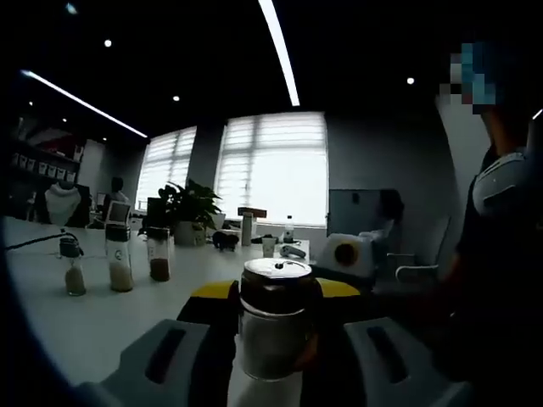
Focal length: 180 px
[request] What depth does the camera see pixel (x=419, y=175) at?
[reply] 183.5cm
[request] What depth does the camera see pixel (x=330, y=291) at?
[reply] 8.5cm
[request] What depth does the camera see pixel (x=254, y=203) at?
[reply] 253.1cm
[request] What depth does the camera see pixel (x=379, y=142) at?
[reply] 209.6cm
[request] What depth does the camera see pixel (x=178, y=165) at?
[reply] 300.1cm
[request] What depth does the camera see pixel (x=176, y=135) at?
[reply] 317.1cm
